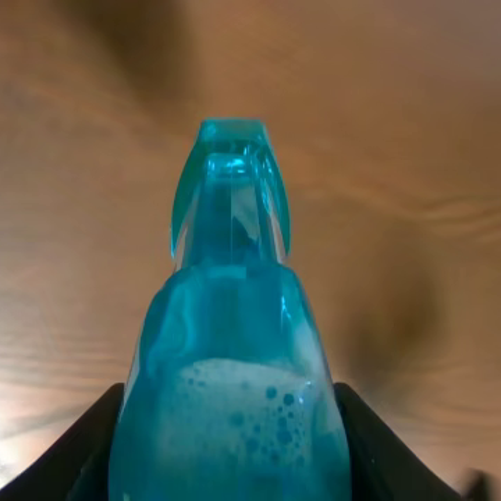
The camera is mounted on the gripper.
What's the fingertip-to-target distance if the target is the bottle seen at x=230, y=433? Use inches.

1.0 inches.

